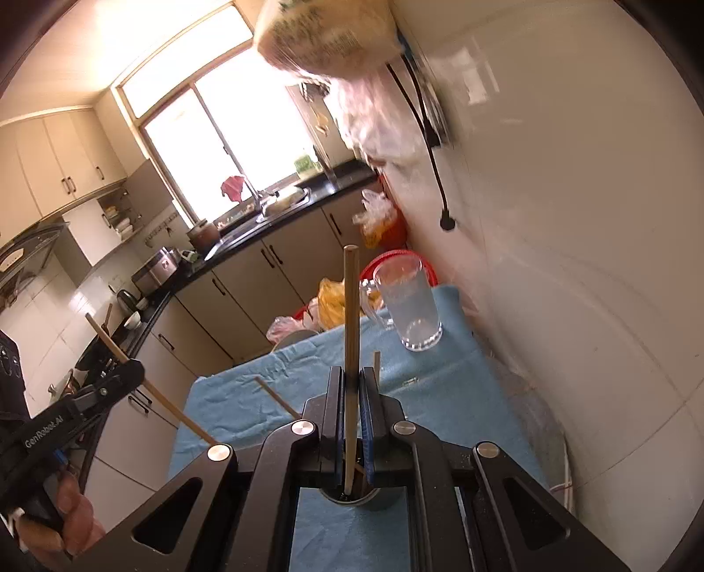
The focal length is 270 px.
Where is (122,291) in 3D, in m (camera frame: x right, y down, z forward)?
(-1.612, -0.094, 1.453)

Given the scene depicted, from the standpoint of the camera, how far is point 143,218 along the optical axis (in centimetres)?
164.3

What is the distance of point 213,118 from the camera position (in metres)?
1.425

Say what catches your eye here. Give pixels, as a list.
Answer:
- clear glass pitcher [409,308]

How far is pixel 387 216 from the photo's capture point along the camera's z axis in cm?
115.1

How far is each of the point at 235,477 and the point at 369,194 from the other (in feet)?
3.843

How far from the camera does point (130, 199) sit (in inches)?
60.22

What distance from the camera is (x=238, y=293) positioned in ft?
5.133

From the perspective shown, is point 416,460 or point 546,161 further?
point 546,161

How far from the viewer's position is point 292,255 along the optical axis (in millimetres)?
1469

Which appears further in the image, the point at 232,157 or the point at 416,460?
the point at 232,157

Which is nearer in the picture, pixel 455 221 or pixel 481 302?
pixel 455 221

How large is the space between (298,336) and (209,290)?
0.896m

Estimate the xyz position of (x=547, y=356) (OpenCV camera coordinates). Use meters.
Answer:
(0.346, 0.089, 0.366)

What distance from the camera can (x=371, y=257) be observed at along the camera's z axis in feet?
4.965

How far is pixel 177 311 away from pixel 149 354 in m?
0.407

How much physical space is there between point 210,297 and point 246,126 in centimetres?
122.2

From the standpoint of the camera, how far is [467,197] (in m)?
0.452
